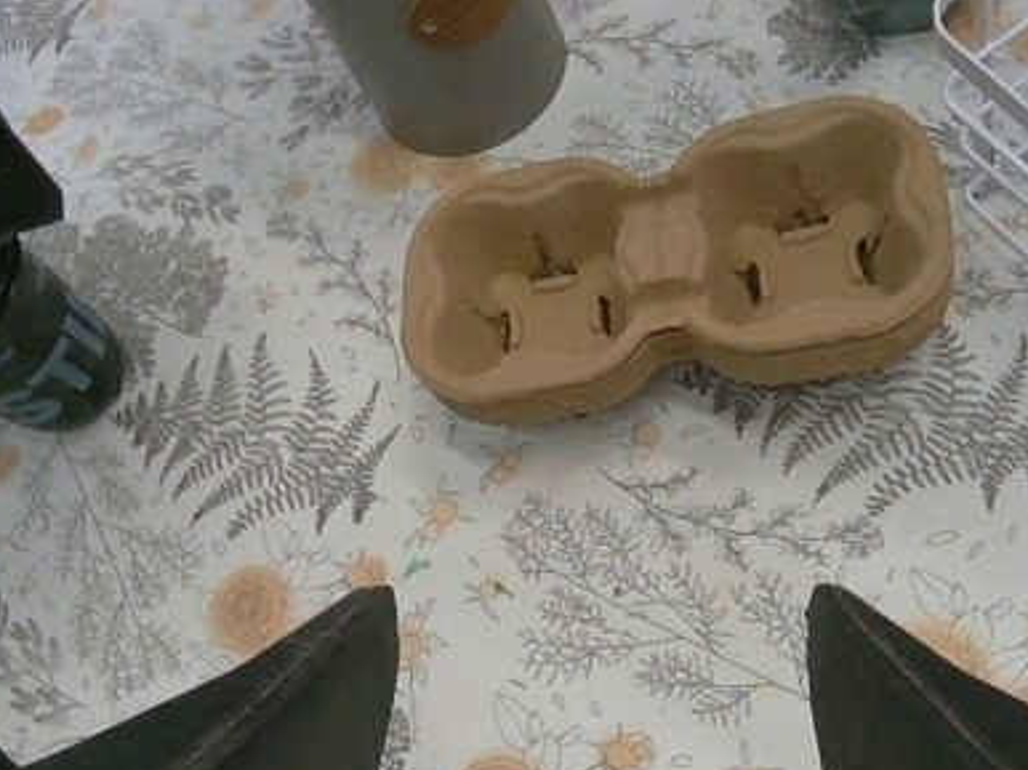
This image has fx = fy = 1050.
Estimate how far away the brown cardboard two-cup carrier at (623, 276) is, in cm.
40.2
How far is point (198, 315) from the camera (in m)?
0.533
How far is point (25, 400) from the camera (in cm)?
47.9
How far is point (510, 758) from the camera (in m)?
0.417
